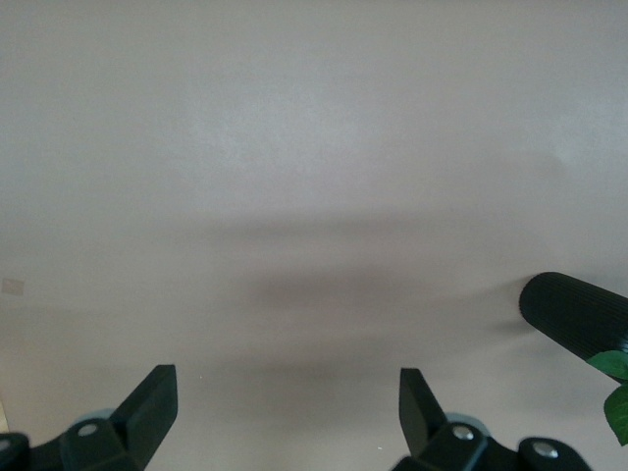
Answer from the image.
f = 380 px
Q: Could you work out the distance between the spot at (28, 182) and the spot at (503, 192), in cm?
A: Close to 68.7 cm.
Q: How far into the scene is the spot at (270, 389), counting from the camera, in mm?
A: Looks like 600 mm.
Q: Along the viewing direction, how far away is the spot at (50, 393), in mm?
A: About 579 mm from the camera.
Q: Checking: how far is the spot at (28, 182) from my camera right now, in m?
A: The spot at (28, 182) sits about 0.527 m away.
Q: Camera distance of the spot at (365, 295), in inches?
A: Depth: 23.0 in.
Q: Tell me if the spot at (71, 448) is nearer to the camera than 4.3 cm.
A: no
